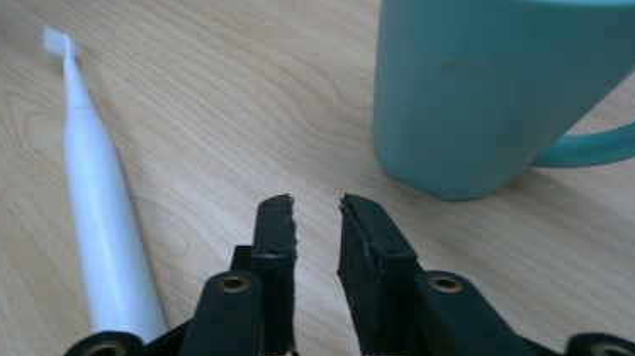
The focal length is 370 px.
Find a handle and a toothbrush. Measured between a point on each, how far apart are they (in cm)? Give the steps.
Handle: at (578, 151), depth ≈ 14.7 cm
Toothbrush: at (124, 304), depth ≈ 13.9 cm
Gap in the image plane ≈ 18.8 cm
Depth gap = 14.7 - 13.9 = 0.8 cm
Total distance = sqrt(gap in the image plane^2 + depth gap^2) = sqrt(18.8^2 + 0.8^2) = 18.8 cm
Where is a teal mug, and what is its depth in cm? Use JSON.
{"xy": [498, 66], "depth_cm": 10.2}
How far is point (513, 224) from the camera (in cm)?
16.3
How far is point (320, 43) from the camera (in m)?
0.235
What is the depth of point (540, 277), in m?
0.151
